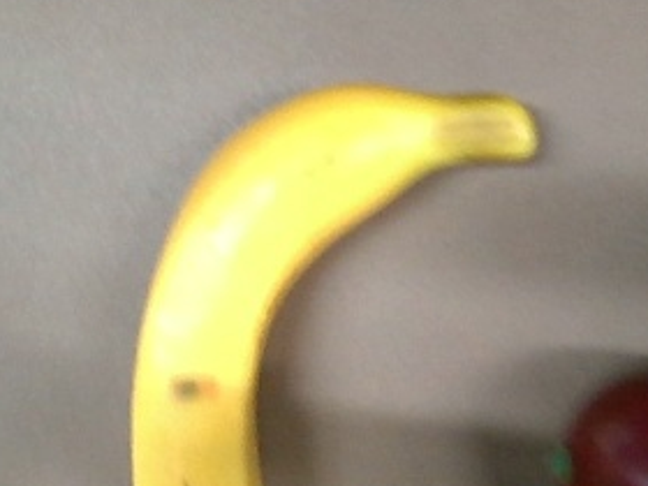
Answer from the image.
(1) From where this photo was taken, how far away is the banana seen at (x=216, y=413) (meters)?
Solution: 0.232
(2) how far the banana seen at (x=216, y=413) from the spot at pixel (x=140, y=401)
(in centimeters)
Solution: 2.0
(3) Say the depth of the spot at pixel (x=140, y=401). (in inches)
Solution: 9.2
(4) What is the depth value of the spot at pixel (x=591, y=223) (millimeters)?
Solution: 246
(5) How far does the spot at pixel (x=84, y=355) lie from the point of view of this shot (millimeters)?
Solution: 274
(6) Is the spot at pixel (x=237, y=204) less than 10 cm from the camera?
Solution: no
